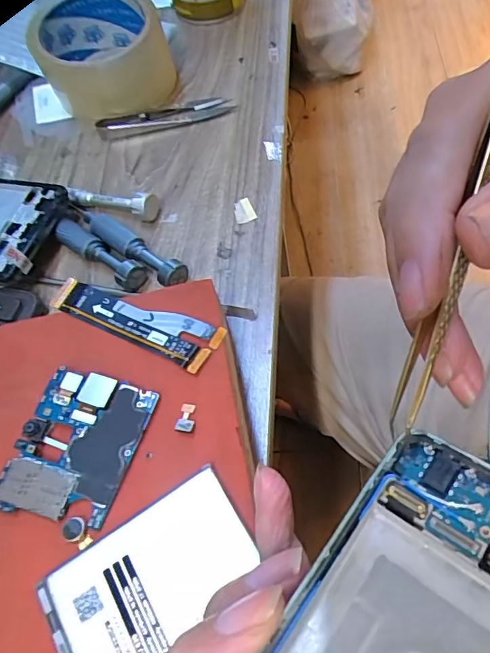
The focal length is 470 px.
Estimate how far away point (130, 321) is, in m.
0.231
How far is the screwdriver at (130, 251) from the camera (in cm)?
29.6
